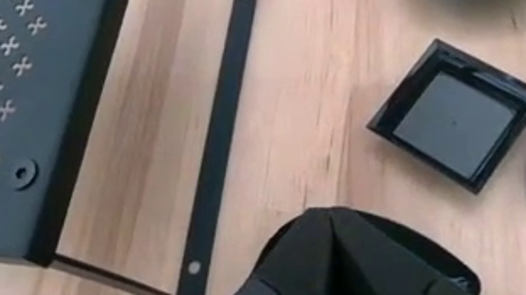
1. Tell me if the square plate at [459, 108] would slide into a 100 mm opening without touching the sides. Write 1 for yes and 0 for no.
1
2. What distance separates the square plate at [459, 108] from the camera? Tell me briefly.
Its depth is about 276 mm.
